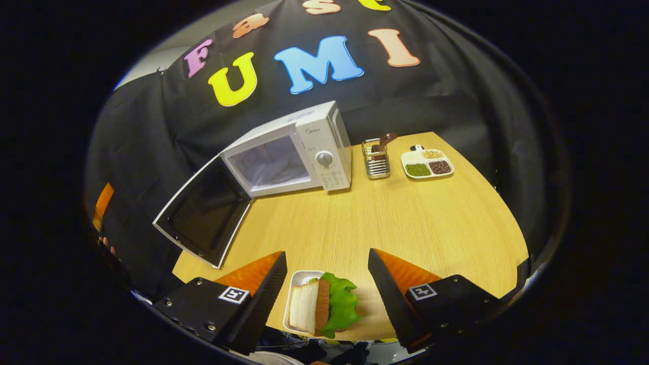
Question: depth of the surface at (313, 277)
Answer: 264 millimetres

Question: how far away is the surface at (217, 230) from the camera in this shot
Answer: 380 millimetres

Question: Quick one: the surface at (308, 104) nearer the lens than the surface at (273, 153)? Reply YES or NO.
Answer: NO

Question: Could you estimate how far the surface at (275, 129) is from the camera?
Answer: 384 millimetres

